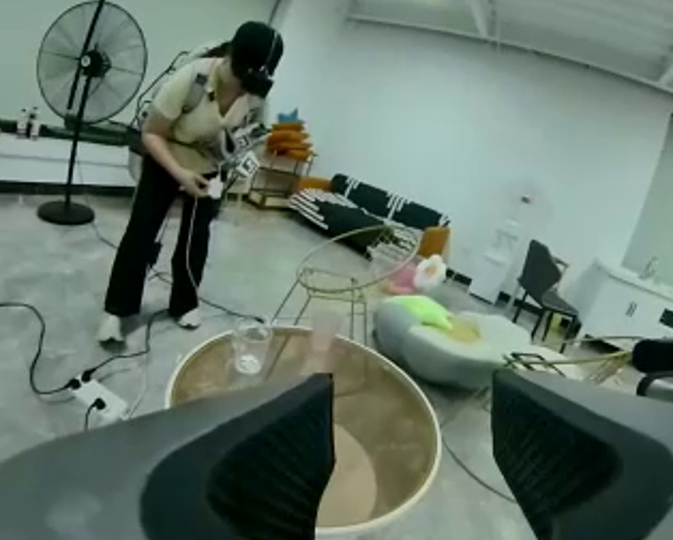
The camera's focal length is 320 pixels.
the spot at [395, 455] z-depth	0.78 metres
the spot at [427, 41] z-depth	3.00 metres
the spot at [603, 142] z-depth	2.26 metres
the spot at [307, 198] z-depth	3.41 metres
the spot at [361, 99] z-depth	3.55 metres
